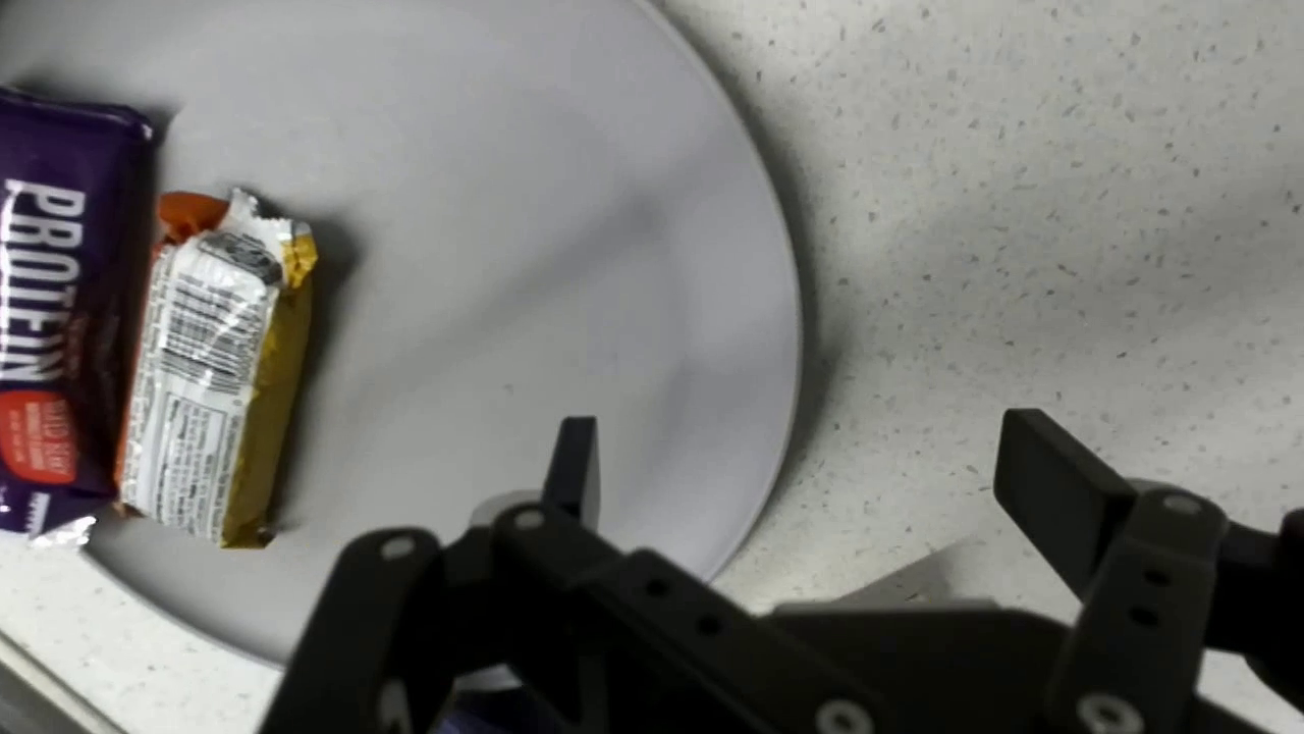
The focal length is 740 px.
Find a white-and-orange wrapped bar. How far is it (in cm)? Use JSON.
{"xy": [204, 377], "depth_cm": 21.5}
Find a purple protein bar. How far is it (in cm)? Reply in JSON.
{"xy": [61, 143], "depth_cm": 20.3}
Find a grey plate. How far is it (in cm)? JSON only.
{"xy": [510, 204], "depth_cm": 22.0}
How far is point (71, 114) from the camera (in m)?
0.20
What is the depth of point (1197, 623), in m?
0.08
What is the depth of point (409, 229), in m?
0.22
